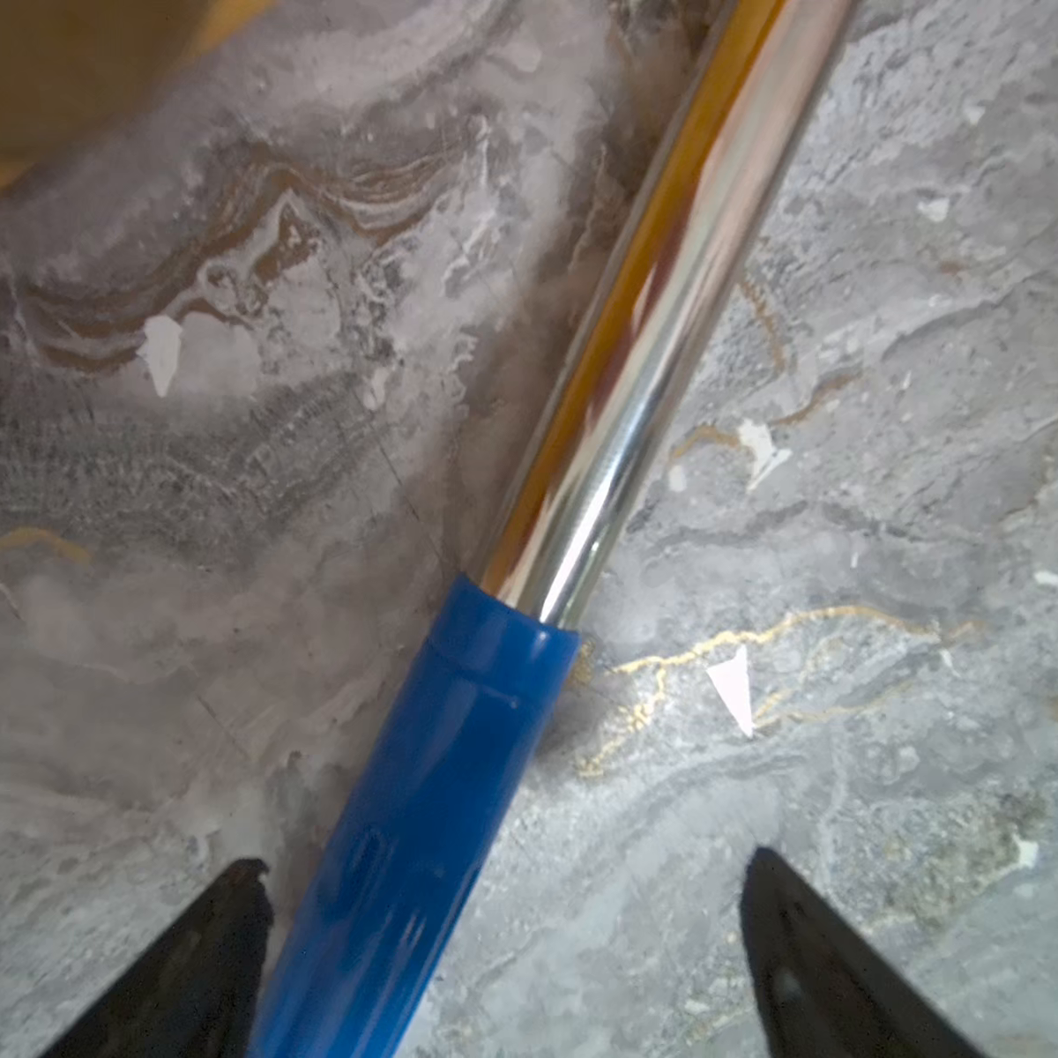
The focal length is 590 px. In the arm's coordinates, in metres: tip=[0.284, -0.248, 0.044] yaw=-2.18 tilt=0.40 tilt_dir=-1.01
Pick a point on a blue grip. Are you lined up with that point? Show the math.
Blue grip: pixel (468, 718)
Spot straight below the gripper: (496, 849)
Gap right in the image ≈ -0.004 m
Gap up in the image ≈ 0.023 m
Image right, in the arm's axes = (cos(yaw), sin(yaw)) = (cos(-2.18), sin(-2.18)) = (-0.572, -0.820)
Image up, in the arm's axes = (-sin(yaw), cos(yaw)) = (0.820, -0.572)
Move = gap right × image right + gap up × image up = -0.004 × (-0.572, -0.820) + 0.023 × (0.820, -0.572) = (0.021, -0.010) m
New position = tip + move = (0.284, -0.248) + (0.021, -0.010) = (0.305, -0.258) m
Distance to move = √(0.021² + (-0.010)²) = 0.023 m
Lined up (within 0.02 m)? 0.023 ≥ 0.02, so no
